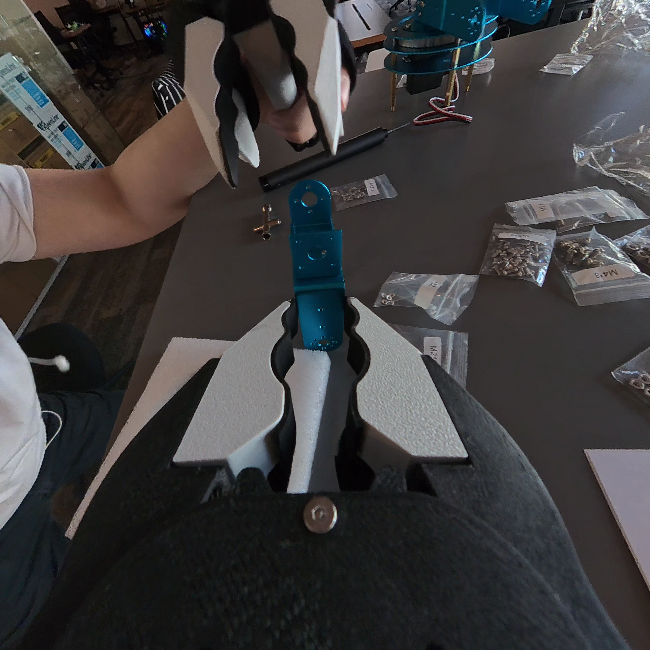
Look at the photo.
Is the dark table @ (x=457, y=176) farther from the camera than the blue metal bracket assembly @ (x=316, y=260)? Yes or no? Yes.
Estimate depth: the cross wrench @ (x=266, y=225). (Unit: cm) 26.1
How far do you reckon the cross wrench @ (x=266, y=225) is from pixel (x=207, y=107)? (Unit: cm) 12.3
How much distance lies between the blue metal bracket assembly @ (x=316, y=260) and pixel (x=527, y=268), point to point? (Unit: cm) 15.6
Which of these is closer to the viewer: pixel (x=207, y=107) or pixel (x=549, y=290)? pixel (x=207, y=107)
